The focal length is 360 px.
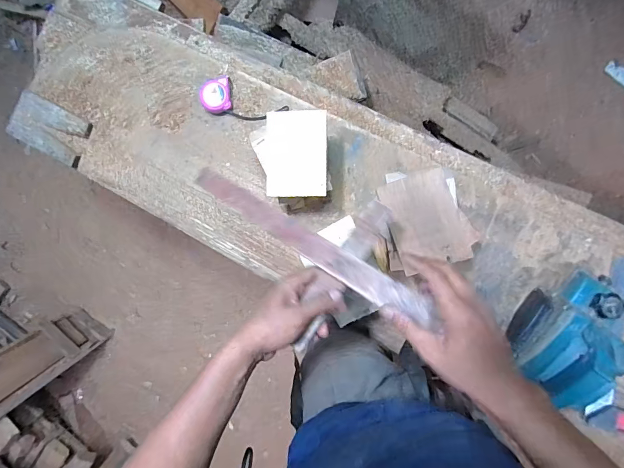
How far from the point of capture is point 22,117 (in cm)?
78.5

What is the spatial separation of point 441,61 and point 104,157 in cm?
138.7

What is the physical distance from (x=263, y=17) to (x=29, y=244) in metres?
1.38

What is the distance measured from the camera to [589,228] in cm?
71.6

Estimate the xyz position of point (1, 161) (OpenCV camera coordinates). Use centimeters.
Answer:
(-136.6, -31.6, 142.5)

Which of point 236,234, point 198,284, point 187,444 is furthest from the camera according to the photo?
point 198,284

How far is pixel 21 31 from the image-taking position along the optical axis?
1387 mm

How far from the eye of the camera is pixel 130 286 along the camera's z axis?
1.46m

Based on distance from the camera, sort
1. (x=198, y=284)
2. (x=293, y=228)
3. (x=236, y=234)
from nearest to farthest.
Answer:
(x=293, y=228)
(x=236, y=234)
(x=198, y=284)

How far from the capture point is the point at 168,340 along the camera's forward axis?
1452 millimetres

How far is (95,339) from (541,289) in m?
1.49

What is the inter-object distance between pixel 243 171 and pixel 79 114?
427mm

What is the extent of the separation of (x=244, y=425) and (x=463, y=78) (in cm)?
166.2

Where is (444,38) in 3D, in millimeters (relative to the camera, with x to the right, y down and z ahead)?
(548, -825, 1508)

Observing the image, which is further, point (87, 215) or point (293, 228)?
point (87, 215)

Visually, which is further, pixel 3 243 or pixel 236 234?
pixel 3 243

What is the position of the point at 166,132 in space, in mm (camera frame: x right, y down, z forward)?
(-336, -233, 778)

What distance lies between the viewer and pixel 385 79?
44.28 inches

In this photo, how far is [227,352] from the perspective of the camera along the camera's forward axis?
0.41 metres

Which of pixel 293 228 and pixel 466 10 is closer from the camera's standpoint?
pixel 293 228

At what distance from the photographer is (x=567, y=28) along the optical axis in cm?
146.9

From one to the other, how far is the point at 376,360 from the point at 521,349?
10.60 inches

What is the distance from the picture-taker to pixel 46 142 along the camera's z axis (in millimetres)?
784
